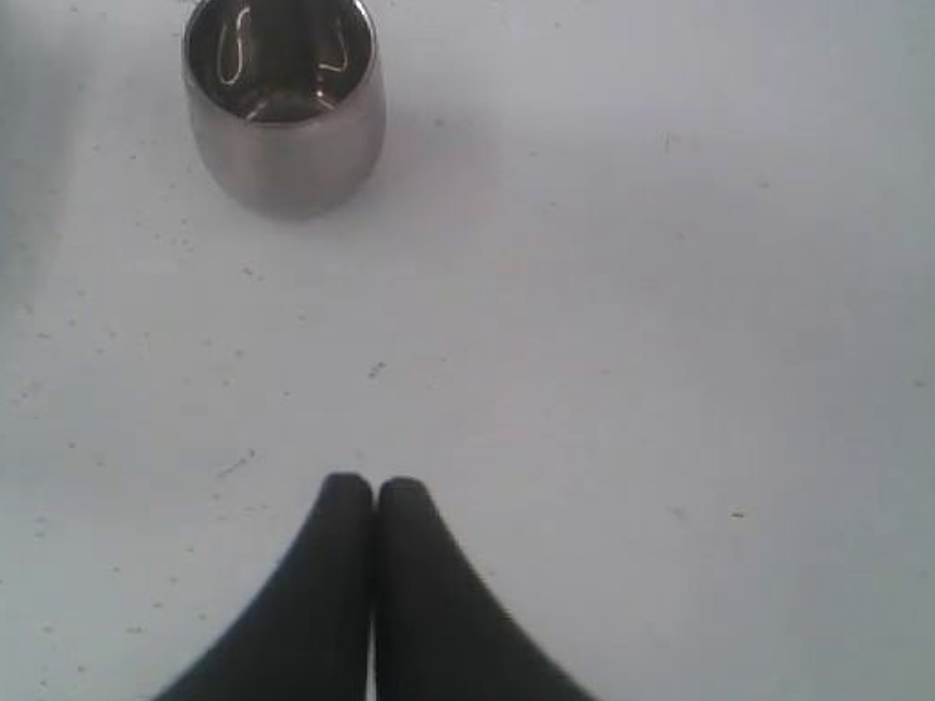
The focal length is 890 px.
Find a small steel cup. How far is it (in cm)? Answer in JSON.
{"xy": [279, 53], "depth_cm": 34.7}
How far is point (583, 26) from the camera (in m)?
0.405
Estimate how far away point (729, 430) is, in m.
0.332
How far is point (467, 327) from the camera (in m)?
0.349
